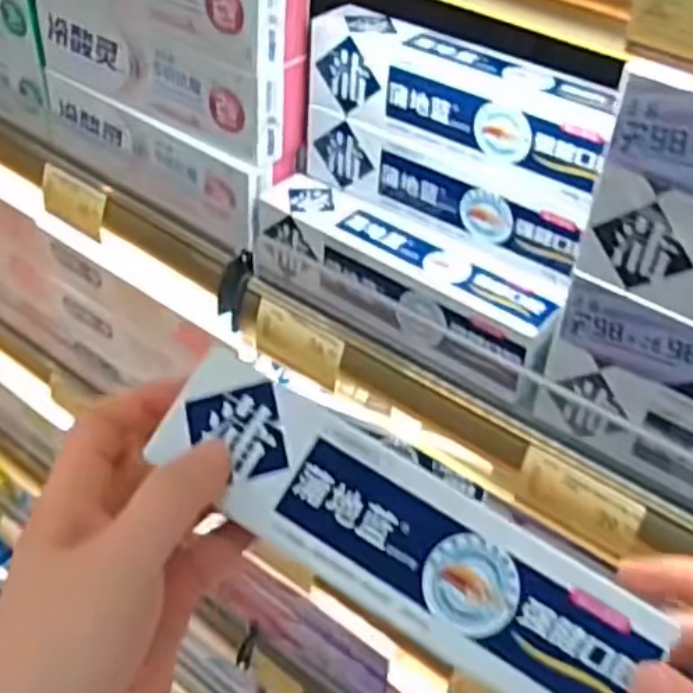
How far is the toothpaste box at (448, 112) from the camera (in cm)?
43.9
